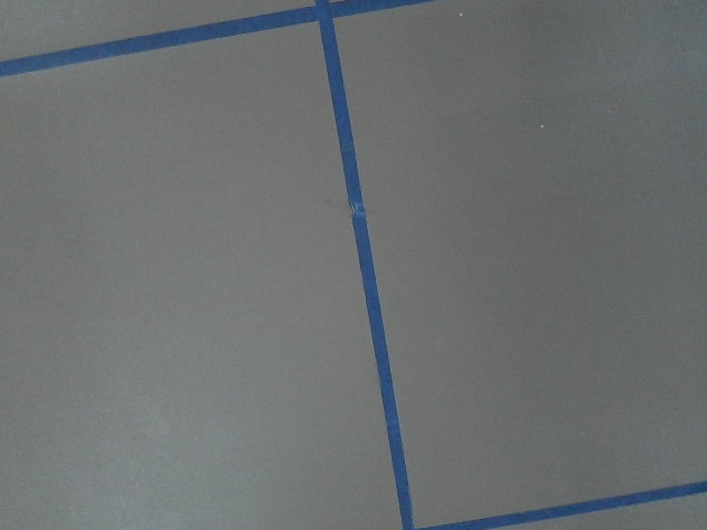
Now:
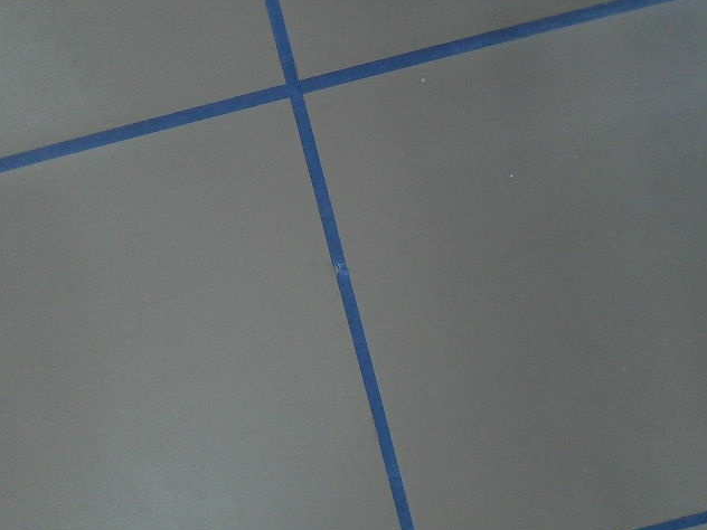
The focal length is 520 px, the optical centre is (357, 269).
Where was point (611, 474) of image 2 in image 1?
[608, 438]
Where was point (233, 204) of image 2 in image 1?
[250, 131]
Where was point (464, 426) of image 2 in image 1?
[468, 379]
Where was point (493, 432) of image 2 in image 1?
[496, 387]
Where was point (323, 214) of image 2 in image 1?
[344, 150]
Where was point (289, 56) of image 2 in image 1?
out of view
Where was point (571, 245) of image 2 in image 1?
[596, 205]
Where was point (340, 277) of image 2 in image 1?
[356, 218]
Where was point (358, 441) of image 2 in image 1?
[360, 385]
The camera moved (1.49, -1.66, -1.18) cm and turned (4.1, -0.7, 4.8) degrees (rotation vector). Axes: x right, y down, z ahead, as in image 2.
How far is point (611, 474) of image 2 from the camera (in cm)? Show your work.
In image 1: (608, 438)
Lens distortion: small
With the camera's turn undone = (608, 438) rotated by (-4.1, 0.7, -4.8) degrees = (638, 459)
Shift in x = 638 - 611 = 27 px
Pixels from centre = 638 - 357 = 281 px
Depth = (focal length × move right - pixels from centre × move ahead) / shift = (520 × 1.49 - 281 × (-1.18)) / 27 = (774.8 - (-331.58)) / 27 = 1106.38 / 27 = 41.0 cm
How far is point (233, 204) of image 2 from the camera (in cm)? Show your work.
In image 1: (250, 131)
Lens distortion: small
With the camera's turn undone = (250, 131) rotated by (-4.1, 0.7, -4.8) degrees = (249, 179)
Shift in y = 179 - 204 = -25 px
Pixels from centre = 179 - 269 = -90 px
Depth = (focal length × move down - pixels from centre × move ahead) / shift = (520 × (-1.66) - (-90) × (-1.18)) / (-25) = (-863.2 - 106.2) / (-25) = -969.4 / (-25) = 38.8 cm
